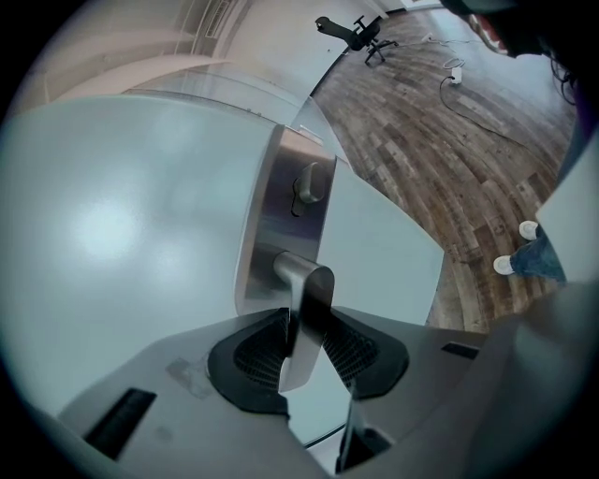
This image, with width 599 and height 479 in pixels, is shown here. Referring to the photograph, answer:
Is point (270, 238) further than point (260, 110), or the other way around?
point (260, 110)

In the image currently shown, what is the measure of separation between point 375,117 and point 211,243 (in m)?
1.968

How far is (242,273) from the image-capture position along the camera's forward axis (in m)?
0.109

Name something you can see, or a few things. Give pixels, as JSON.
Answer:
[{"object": "door handle", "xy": [298, 272]}, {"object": "steel plate", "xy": [280, 206]}]

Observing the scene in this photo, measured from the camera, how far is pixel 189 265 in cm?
36.1

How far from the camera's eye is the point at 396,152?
0.993 m

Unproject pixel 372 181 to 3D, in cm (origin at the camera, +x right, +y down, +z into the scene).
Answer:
(65.5, -52.8, 118.0)

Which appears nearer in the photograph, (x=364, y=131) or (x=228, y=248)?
(x=228, y=248)

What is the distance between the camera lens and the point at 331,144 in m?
1.506

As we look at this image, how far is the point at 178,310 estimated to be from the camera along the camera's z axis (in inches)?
11.59

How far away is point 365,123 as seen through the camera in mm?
1339

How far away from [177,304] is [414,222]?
4.115 ft

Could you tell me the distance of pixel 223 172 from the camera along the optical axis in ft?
1.781

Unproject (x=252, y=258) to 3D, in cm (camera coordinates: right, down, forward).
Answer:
(-4.1, 1.6, 11.1)

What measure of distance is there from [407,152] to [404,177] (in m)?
0.237

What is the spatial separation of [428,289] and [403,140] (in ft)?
3.966

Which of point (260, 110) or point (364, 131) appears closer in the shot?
point (260, 110)

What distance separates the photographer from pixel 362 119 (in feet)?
4.522
